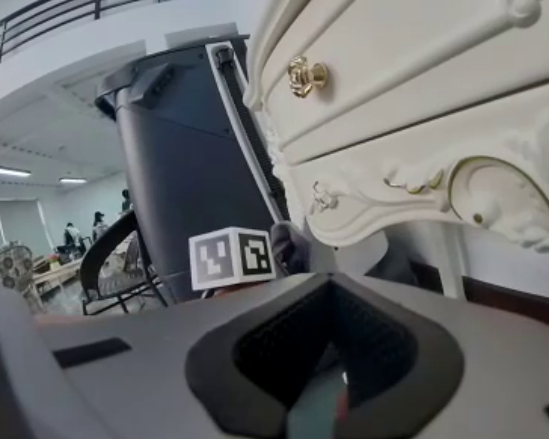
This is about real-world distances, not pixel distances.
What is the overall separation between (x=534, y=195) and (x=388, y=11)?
11.2 cm

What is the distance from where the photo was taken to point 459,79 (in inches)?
2.45

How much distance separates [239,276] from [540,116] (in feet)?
0.89

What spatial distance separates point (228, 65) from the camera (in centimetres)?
52.4

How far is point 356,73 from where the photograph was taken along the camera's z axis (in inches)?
4.49

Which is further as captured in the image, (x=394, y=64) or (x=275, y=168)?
(x=275, y=168)

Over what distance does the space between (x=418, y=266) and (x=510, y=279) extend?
0.981 ft

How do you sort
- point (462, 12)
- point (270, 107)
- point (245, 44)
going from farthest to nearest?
point (245, 44) → point (270, 107) → point (462, 12)

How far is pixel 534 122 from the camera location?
0.139 ft

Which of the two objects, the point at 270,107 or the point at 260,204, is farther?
the point at 260,204

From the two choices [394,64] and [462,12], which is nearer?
[462,12]

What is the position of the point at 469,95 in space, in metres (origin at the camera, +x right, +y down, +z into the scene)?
(0.080, -0.048, 0.062)

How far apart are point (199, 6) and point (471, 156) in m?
2.91

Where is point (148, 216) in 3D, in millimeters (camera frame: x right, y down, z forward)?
(-304, 3, 550)

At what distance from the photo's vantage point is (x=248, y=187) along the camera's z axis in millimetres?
557

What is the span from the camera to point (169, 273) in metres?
0.56

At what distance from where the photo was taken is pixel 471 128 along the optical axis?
68 millimetres

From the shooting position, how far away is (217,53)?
514 mm

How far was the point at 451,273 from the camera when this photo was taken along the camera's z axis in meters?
0.51

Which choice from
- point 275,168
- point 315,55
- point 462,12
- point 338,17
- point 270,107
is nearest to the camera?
point 462,12

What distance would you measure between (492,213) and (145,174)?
0.62m

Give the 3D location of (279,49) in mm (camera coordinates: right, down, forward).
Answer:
(-2, -156, 176)

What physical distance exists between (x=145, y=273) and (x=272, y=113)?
955 mm
